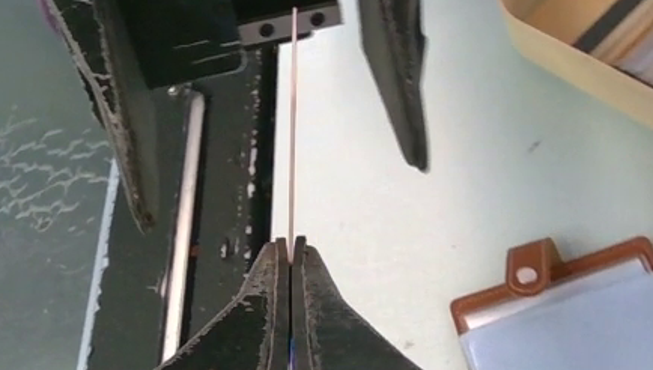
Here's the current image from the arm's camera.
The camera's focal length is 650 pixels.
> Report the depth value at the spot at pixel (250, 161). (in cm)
about 45.4 cm
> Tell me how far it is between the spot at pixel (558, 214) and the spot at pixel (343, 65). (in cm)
about 18.7 cm
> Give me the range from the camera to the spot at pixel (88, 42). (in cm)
about 18.0 cm
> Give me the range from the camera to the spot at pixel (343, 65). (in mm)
about 464 mm
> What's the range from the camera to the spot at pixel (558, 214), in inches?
about 13.9 in
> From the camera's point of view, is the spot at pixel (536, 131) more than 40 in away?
nope
